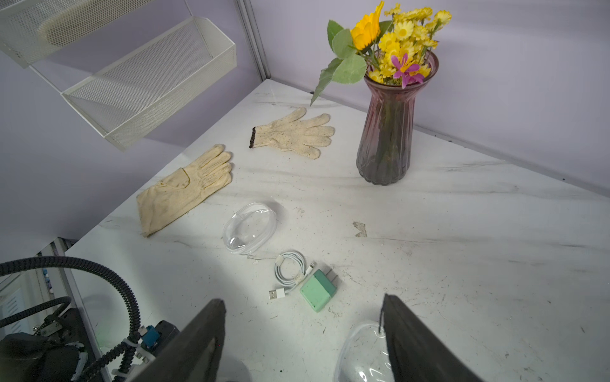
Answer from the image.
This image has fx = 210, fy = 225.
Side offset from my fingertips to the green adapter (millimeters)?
26 millimetres right
